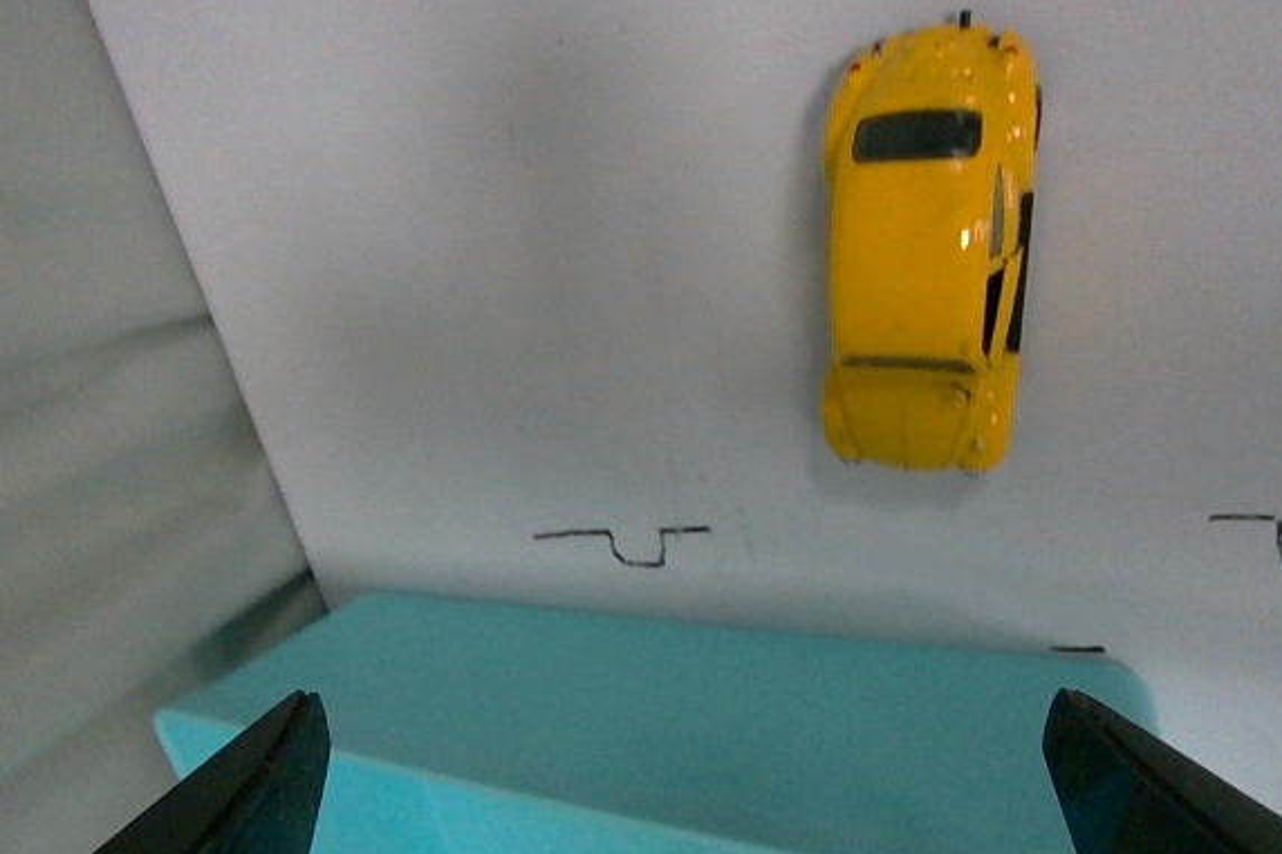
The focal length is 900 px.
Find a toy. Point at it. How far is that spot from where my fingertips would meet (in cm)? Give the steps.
Where the fingertips would meet: pixel (669, 699), depth ≈ 10.2 cm
Toy: pixel (933, 126), depth ≈ 18.5 cm
Forward = object depth - fingertip depth = 18.5 - 10.2 = 8.3 cm
Right of the fingertips ≈ 6.2 cm
Down from the fingertips ≈ -10.1 cm
Straight-line distance = √(forward² + right² + down²) = √(8.3² + 6.2² + (-10.1)²) = 14.5 cm
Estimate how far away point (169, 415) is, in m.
0.350
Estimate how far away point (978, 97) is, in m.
0.184
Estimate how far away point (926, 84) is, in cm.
18.6
